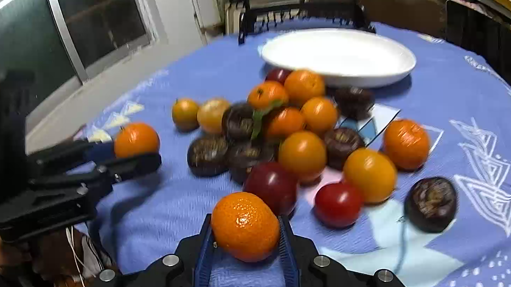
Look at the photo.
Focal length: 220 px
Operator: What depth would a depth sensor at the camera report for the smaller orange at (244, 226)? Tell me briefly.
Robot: Its depth is about 99 mm.
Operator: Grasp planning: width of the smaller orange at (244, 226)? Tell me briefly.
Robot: 38 mm, roughly.
